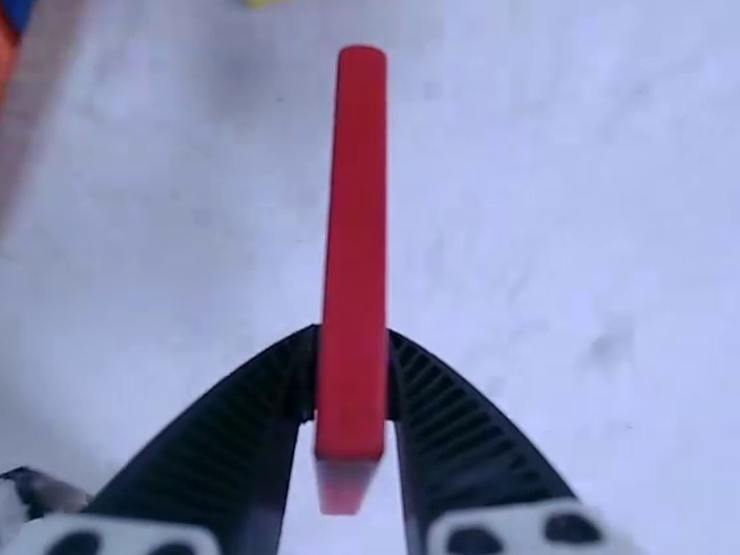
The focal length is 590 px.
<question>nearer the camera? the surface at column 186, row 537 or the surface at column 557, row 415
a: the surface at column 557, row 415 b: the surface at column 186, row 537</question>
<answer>b</answer>
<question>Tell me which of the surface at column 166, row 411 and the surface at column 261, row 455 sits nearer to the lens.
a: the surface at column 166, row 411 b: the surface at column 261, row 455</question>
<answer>b</answer>
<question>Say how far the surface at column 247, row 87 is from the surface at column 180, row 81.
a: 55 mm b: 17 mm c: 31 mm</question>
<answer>b</answer>
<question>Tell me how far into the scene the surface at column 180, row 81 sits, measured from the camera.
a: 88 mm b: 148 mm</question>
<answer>b</answer>
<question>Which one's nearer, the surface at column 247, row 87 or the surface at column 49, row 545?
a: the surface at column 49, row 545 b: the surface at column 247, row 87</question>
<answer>a</answer>
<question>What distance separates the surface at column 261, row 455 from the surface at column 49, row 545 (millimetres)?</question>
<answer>30 mm.</answer>
